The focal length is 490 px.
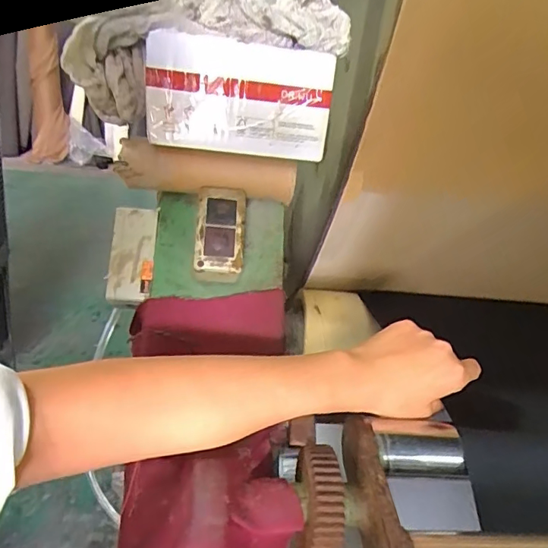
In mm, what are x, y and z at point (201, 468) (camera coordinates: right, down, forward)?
(-50, 134, 336)

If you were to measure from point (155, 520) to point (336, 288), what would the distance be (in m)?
0.422

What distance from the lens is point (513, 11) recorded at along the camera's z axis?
460 millimetres

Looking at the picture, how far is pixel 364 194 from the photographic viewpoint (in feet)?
1.759

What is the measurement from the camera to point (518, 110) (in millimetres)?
543

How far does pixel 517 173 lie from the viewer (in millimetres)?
597

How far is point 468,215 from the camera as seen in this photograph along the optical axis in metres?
0.627

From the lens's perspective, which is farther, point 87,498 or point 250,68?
point 87,498

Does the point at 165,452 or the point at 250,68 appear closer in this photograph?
the point at 165,452

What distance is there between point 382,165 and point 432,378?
0.233 metres

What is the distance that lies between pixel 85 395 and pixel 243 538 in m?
0.144

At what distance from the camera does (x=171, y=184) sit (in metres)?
0.445

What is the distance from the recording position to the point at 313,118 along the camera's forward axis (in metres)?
0.401

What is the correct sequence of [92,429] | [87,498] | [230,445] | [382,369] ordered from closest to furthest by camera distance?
[92,429] < [230,445] < [382,369] < [87,498]

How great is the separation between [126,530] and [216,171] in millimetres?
296

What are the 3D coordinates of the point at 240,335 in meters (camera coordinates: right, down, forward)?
(-0.029, 0.052, 0.417)

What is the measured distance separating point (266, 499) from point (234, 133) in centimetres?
28.7

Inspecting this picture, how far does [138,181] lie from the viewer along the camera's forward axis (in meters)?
0.439

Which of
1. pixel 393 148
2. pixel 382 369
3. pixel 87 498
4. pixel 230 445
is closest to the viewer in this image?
pixel 230 445

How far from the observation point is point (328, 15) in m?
0.450

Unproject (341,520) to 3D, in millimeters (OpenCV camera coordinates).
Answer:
(44, 163, 323)

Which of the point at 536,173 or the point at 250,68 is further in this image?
the point at 536,173

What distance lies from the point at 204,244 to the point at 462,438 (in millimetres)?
273
